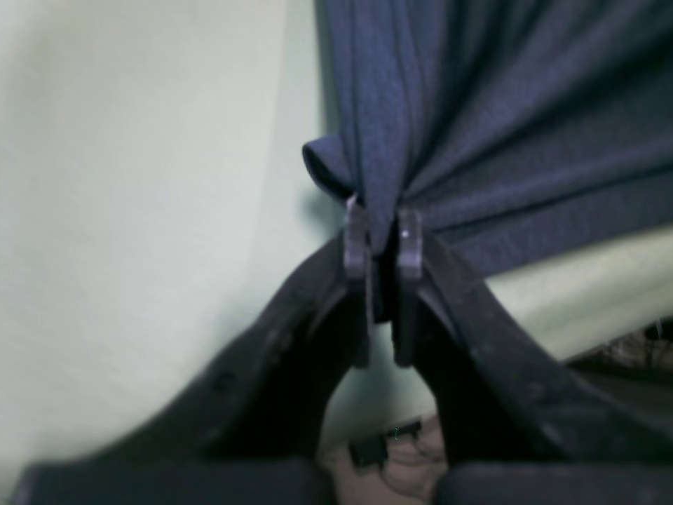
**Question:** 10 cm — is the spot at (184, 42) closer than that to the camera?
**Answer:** no

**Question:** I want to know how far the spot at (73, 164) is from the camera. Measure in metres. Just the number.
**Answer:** 0.168

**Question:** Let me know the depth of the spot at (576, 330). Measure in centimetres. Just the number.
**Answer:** 16.8

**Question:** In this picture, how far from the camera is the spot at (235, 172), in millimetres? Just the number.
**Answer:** 170

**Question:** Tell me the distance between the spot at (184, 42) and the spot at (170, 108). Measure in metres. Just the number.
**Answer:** 0.033

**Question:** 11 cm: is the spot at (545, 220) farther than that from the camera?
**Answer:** yes

